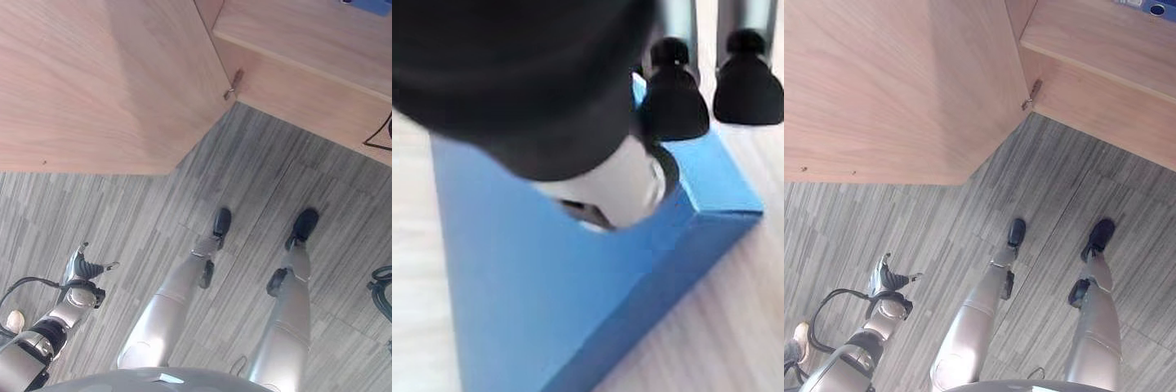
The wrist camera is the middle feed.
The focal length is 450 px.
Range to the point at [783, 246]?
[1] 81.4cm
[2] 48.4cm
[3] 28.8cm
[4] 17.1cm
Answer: [4]
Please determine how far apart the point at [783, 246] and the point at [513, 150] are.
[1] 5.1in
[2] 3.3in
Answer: [1]
